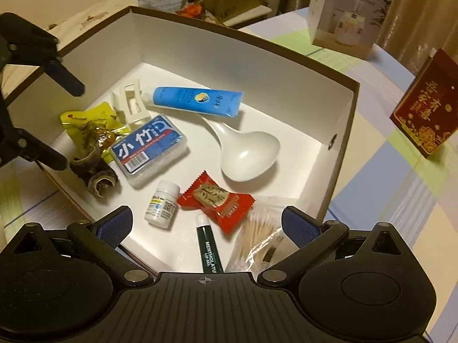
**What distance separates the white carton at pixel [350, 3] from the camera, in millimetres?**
306 millimeters

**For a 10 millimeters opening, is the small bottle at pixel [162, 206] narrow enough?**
no

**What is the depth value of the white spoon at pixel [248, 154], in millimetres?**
277 millimeters

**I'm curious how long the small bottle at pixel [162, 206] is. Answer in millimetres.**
50 millimeters

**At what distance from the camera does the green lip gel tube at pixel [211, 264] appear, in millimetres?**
217 millimeters

